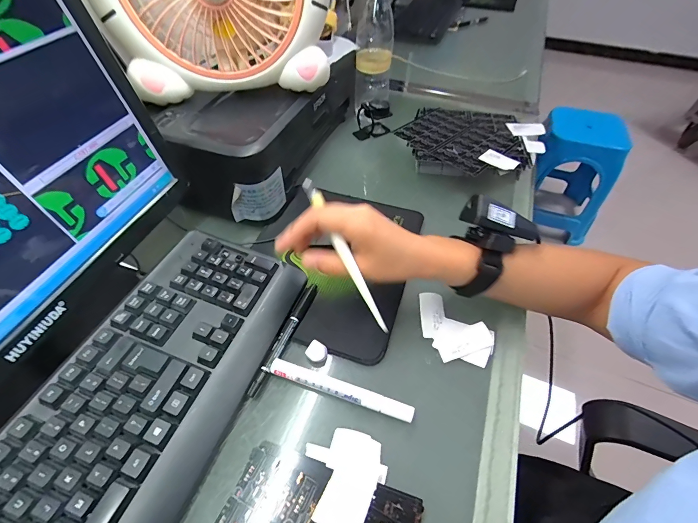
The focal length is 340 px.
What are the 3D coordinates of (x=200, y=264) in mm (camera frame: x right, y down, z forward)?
(-171, 3, 386)

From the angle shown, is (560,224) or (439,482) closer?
(439,482)

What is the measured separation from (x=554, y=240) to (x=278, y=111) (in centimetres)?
155.2

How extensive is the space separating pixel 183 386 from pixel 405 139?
0.478m

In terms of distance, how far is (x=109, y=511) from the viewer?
24.9 centimetres

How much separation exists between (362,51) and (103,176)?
0.465 meters

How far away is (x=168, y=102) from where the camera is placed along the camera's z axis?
0.435m

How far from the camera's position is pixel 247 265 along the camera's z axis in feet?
1.285

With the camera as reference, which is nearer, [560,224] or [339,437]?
[339,437]

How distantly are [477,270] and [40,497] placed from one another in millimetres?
397

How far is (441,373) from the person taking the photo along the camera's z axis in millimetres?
346

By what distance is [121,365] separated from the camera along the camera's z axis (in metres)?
0.310

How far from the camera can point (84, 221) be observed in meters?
0.317

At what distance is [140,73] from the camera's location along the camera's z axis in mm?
399

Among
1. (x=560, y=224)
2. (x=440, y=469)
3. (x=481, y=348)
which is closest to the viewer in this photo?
(x=440, y=469)

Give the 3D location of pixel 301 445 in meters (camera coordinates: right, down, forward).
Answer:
(-0.042, 0.161, 0.295)

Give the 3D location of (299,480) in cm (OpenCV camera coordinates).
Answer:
(-4.1, 18.0, 27.6)

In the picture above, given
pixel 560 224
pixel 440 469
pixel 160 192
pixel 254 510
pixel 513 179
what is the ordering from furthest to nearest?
pixel 560 224 > pixel 513 179 > pixel 160 192 > pixel 440 469 > pixel 254 510

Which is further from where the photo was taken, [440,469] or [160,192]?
[160,192]

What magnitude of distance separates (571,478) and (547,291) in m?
0.371

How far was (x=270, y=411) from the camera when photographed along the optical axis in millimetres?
319

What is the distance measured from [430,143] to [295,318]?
0.374 m

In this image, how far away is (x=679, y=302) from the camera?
26.9 centimetres
